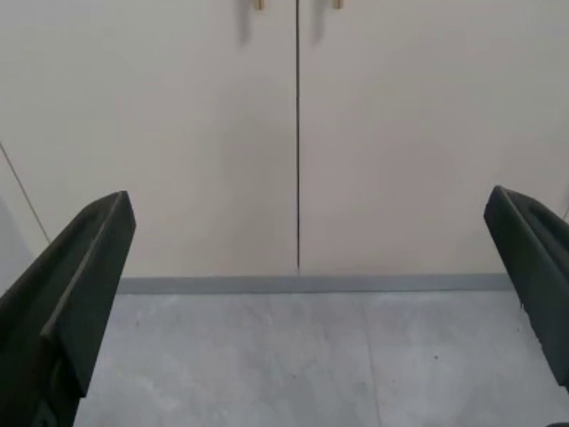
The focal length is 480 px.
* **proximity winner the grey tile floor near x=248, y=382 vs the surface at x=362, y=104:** the surface at x=362, y=104
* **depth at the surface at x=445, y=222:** 758mm
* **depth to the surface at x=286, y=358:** 860mm
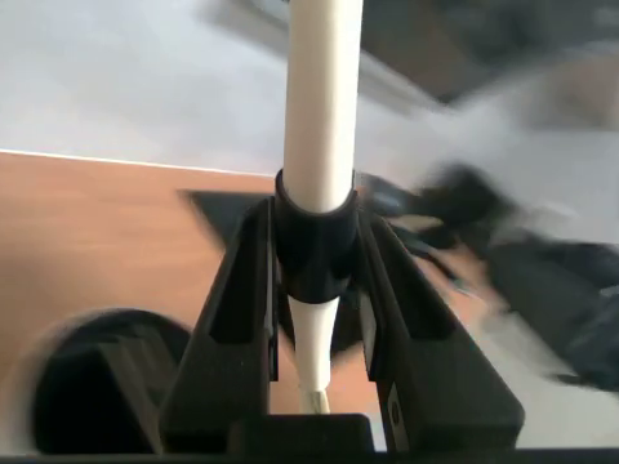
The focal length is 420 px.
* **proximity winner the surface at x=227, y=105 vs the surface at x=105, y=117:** the surface at x=105, y=117
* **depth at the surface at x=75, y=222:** 554mm
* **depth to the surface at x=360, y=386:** 697mm
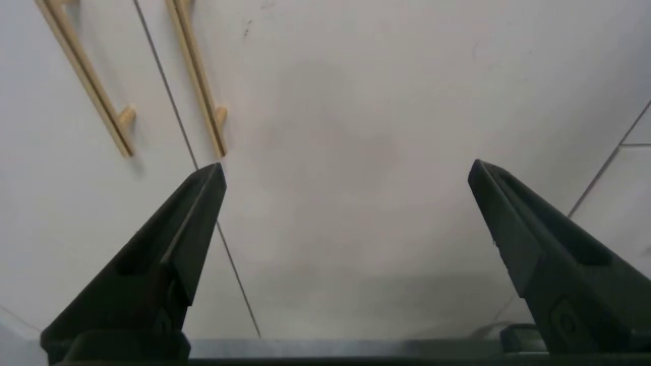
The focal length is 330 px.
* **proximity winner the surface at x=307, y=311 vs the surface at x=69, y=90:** the surface at x=69, y=90
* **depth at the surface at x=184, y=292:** 90mm
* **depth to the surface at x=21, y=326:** 571mm
